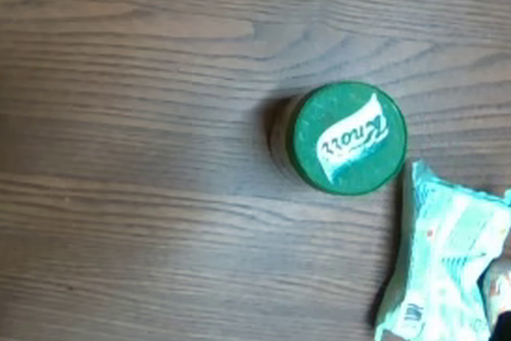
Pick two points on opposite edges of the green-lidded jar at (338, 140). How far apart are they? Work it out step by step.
Actual span ≈ 6.2 cm
Edges: (338, 82), (338, 194)
Apparent span = 194 - 82 = 112 px
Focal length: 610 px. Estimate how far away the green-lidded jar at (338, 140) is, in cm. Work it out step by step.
Depth = focal length × actual span / apparent span = 610 × 6.2 / 112 = 33.8 cm
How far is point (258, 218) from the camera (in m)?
0.42
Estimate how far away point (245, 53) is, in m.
0.43
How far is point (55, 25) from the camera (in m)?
0.42
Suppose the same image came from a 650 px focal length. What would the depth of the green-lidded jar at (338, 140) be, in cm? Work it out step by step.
Depth = focal length × actual span / apparent span = 650 × 6.2 / 112 = 36.0 cm
